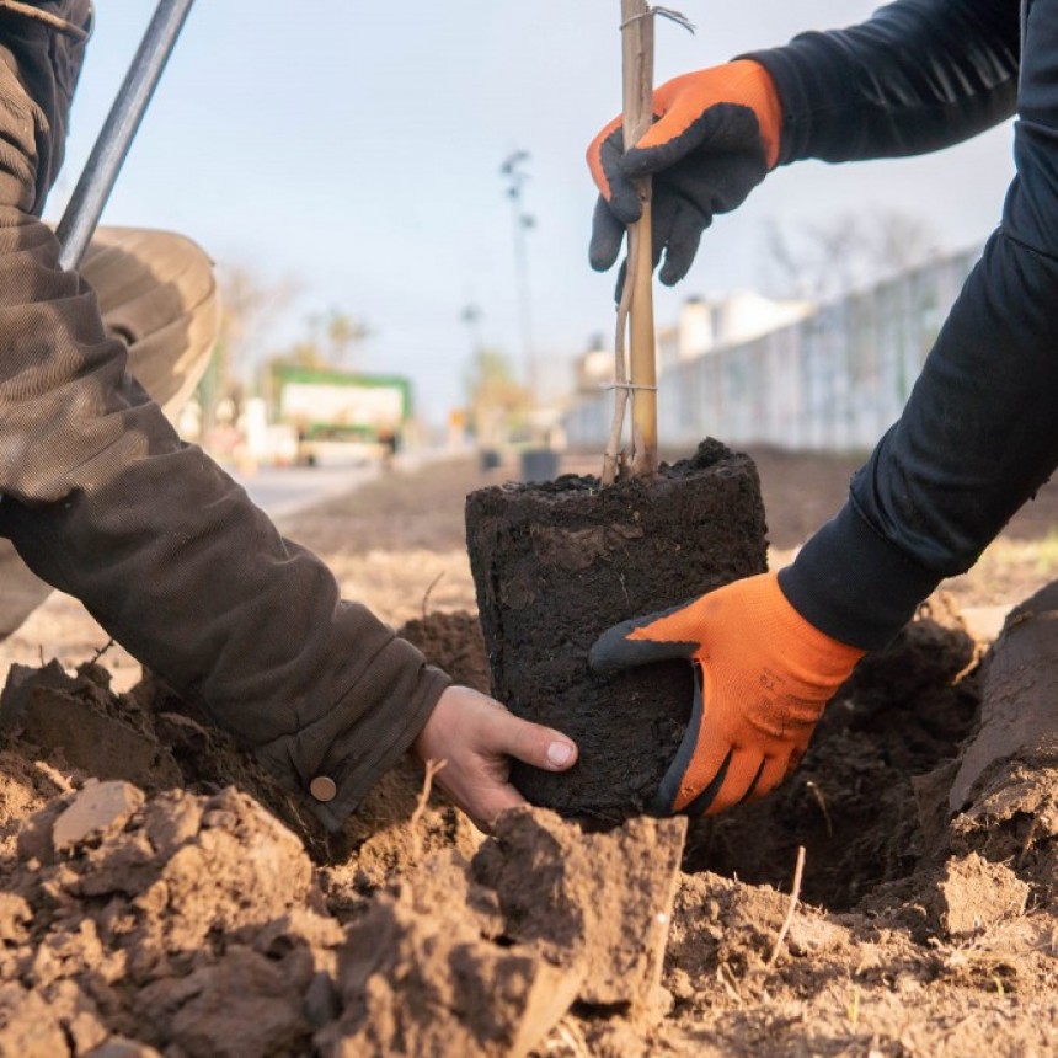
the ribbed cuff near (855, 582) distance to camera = 1.074 m
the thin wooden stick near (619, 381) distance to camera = 1.188 m
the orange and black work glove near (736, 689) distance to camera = 1.110 m
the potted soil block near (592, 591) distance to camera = 1.135 m
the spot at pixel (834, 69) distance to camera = 1.355 m
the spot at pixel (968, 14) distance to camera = 1.377 m
